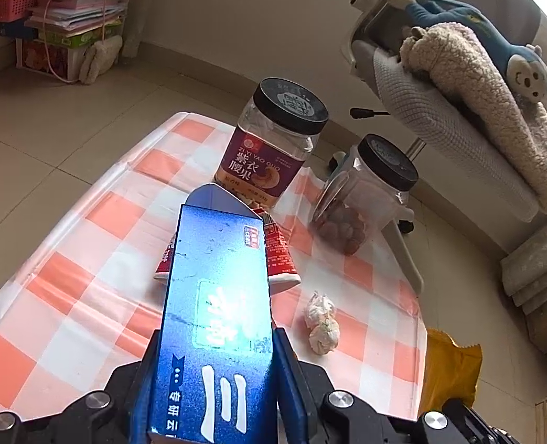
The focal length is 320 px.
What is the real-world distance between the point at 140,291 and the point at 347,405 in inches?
11.39

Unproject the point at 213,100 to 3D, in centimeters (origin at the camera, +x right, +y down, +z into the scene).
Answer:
(-21.7, -47.6, 117.7)

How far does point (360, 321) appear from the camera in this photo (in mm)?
418

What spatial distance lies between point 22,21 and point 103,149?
2.122 ft

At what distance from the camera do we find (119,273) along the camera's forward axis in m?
0.31

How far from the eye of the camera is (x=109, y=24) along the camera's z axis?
88.6 cm

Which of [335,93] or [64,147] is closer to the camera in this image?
[64,147]

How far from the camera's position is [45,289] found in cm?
26.2

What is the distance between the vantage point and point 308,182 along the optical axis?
0.56 metres

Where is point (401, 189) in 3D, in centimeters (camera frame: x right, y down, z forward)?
(16.9, -4.5, 40.2)

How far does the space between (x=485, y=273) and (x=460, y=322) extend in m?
0.51

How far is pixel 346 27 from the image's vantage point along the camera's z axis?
39.67 inches

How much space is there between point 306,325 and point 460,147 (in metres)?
0.37

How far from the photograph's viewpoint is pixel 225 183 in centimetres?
43.7

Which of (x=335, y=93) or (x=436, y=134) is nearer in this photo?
(x=436, y=134)

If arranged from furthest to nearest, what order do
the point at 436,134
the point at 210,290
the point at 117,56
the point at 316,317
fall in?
the point at 117,56, the point at 436,134, the point at 316,317, the point at 210,290

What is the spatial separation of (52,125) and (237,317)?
0.97 meters

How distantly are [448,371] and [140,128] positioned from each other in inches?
38.33

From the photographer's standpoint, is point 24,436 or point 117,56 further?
point 117,56

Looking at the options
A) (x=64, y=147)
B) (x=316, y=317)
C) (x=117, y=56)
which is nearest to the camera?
(x=316, y=317)

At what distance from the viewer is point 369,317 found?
429 millimetres

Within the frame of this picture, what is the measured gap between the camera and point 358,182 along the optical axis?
1.346ft

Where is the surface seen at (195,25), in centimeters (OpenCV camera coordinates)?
(-26.8, -78.4, 108.0)
